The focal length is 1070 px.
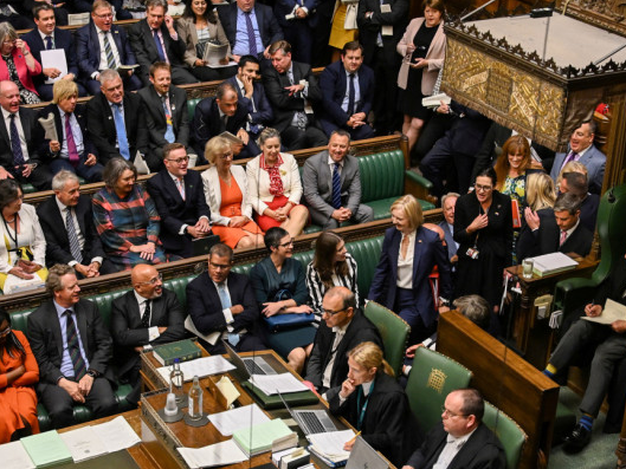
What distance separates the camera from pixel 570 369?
6130 mm

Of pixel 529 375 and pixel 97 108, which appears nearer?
pixel 529 375

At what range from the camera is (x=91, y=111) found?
25.2ft

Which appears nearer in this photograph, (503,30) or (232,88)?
(503,30)

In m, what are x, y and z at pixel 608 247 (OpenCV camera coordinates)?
(1.70, 0.07, 6.13)

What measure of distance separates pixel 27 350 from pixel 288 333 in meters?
1.47

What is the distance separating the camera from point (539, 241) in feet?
21.3

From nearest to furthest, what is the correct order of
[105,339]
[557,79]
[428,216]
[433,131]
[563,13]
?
[557,79]
[563,13]
[105,339]
[428,216]
[433,131]

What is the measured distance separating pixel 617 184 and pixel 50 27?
4.73 meters

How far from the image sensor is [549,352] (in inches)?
247

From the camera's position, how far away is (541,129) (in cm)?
382

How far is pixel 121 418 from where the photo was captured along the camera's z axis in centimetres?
536

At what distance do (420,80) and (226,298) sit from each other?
3420mm

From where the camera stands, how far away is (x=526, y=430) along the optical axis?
16.3 feet

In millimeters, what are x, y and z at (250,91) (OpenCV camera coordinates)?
(-480, -1097, 8241)

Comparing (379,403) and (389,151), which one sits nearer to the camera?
(379,403)

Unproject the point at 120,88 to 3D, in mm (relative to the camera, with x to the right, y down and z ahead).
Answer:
(-1375, -1046, 7686)

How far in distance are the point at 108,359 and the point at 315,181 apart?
7.19 feet

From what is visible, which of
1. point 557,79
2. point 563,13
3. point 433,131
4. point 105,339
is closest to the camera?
point 557,79

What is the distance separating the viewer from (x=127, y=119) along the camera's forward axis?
781cm

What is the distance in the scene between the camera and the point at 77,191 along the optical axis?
21.9 feet

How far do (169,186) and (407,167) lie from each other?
6.86 feet

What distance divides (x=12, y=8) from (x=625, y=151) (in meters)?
5.68
